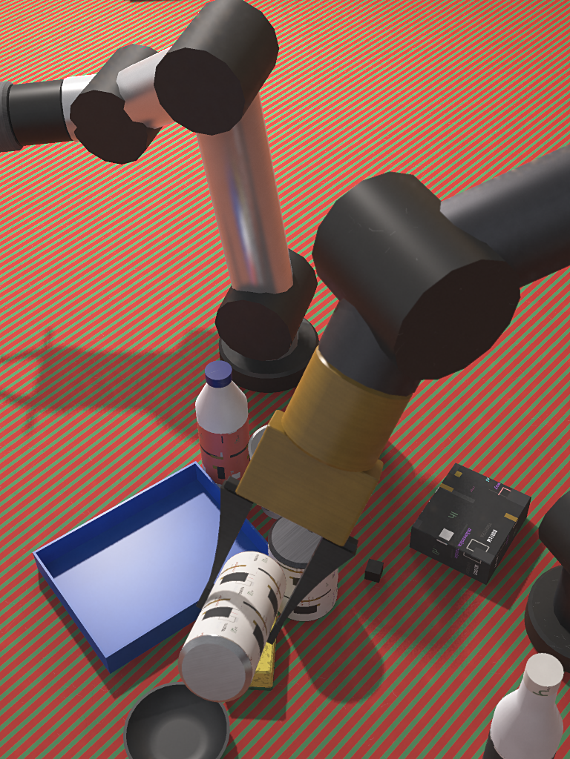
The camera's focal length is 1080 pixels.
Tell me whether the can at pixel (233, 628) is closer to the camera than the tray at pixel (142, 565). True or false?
true

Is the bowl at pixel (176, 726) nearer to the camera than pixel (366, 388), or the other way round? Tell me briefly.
Pixel (366, 388), it seems.

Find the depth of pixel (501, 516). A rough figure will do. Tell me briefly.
Estimated at 4 ft.

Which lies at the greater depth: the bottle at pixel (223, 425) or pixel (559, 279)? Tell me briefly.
Pixel (559, 279), by depth.

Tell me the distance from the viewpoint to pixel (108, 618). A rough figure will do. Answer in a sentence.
It's roughly 4 ft from the lens.

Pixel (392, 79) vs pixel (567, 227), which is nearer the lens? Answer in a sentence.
Pixel (567, 227) sits closer.

